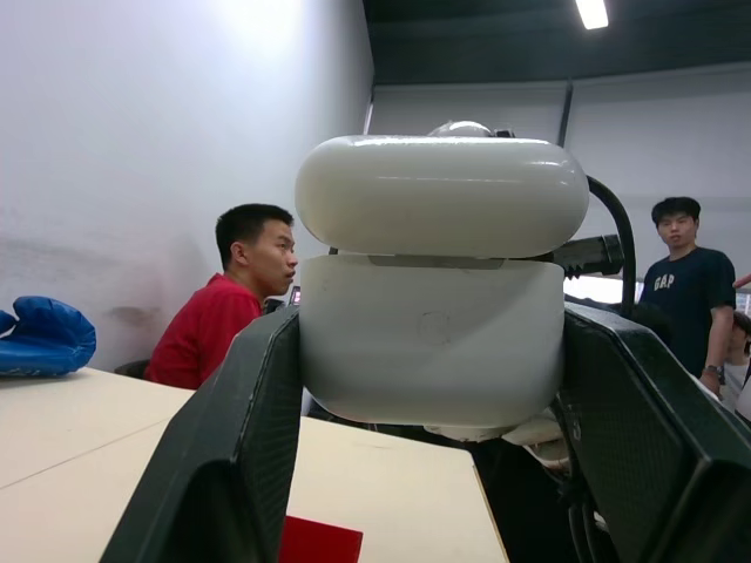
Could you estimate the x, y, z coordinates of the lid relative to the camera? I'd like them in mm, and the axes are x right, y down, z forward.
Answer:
[12, -15, 78]
